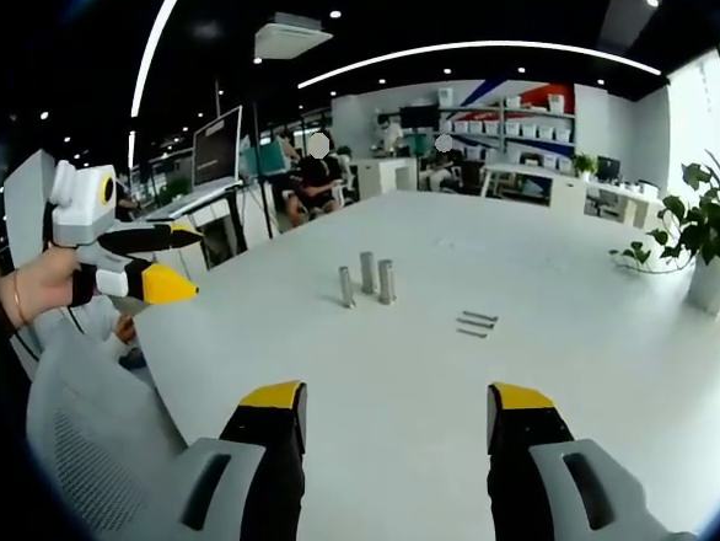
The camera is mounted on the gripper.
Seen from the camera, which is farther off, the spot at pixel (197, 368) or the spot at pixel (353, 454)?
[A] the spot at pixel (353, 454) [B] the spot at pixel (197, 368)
B
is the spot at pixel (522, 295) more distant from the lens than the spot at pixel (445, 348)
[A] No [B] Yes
B
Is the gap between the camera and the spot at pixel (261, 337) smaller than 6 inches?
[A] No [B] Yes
A
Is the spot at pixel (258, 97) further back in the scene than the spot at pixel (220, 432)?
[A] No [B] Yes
B
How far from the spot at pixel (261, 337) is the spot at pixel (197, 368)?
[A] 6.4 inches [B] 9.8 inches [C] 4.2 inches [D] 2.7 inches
C
